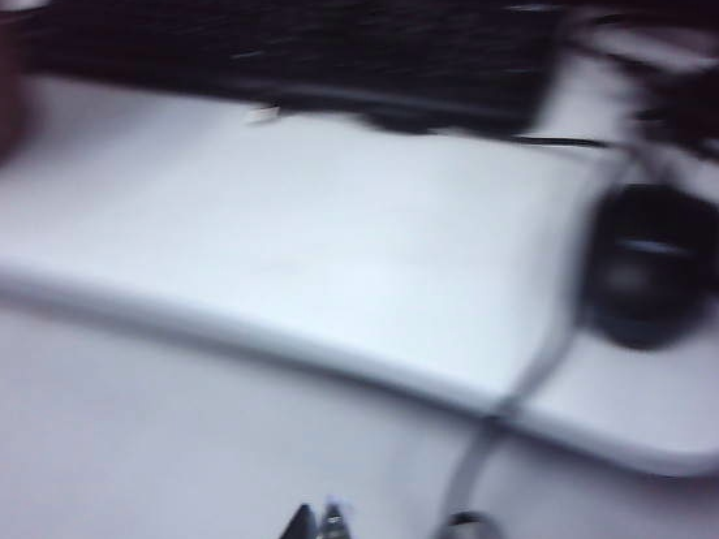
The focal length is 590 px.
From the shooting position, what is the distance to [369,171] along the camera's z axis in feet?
1.192

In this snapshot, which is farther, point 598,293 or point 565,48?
point 565,48

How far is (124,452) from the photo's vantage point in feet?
0.955

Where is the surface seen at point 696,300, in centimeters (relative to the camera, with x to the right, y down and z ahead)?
(13.9, 1.3, 24.3)

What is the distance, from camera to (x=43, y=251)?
1.072 feet

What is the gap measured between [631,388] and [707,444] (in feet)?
0.108

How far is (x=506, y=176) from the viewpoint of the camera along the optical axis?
0.350m

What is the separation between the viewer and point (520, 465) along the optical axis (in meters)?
0.273

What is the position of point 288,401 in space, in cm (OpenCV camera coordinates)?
(-3.7, 6.9, 30.7)

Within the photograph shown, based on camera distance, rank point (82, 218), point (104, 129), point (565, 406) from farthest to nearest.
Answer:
1. point (104, 129)
2. point (82, 218)
3. point (565, 406)

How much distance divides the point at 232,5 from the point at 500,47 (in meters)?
0.221

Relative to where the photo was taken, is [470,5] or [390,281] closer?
[390,281]

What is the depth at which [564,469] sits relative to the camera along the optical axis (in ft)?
0.887

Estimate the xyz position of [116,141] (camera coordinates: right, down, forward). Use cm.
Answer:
(-16.2, -8.5, 40.3)

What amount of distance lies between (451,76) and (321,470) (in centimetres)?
26.8

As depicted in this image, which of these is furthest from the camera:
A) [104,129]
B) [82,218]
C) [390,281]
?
[104,129]

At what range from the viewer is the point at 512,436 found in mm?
284

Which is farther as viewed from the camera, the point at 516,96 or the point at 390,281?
the point at 516,96

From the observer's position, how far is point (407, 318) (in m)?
0.274

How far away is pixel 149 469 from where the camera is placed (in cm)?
28.4

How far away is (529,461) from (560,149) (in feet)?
0.638

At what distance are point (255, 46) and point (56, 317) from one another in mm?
235

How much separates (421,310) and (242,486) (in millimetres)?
116
